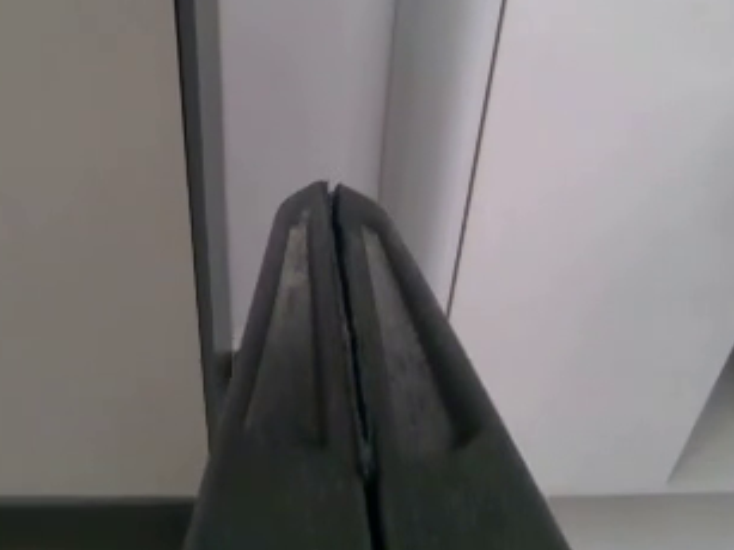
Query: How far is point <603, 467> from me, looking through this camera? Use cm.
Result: About 89 centimetres.
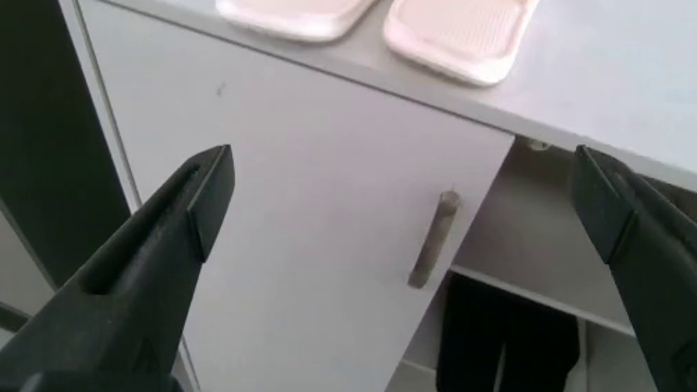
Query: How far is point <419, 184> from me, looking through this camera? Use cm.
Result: About 30 centimetres.
